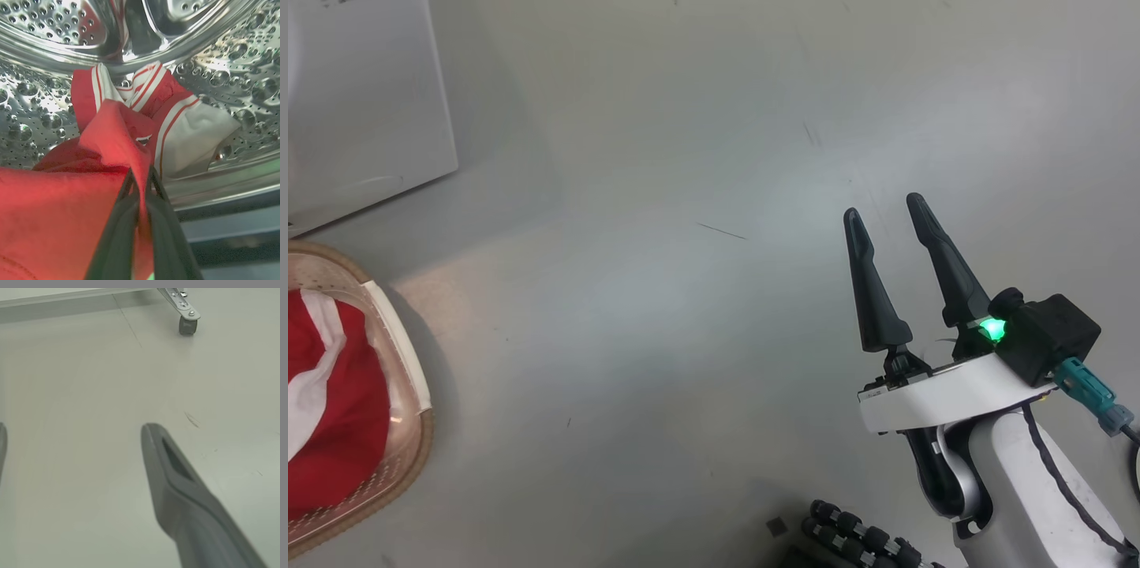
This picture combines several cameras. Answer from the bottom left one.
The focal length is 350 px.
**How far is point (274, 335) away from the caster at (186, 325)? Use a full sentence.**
The estimated distance from the caster at (186, 325) to point (274, 335) is 216mm.

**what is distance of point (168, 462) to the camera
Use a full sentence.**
Point (168, 462) appears at a camera distance of 94mm.

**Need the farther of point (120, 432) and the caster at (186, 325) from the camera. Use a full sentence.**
Between point (120, 432) and the caster at (186, 325), the object deeper in the scene is the caster at (186, 325).

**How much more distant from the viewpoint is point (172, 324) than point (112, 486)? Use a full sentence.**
With point (112, 486) set to zero depth, point (172, 324) sits at 362mm.

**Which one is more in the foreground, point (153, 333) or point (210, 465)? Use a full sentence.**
For point (153, 333) versus point (210, 465), closer to the camera is point (210, 465).

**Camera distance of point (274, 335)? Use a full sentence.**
The distance between the lens and point (274, 335) is 924mm.

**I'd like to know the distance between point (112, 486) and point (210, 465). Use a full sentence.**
distance from point (112, 486) to point (210, 465) is roughly 174mm

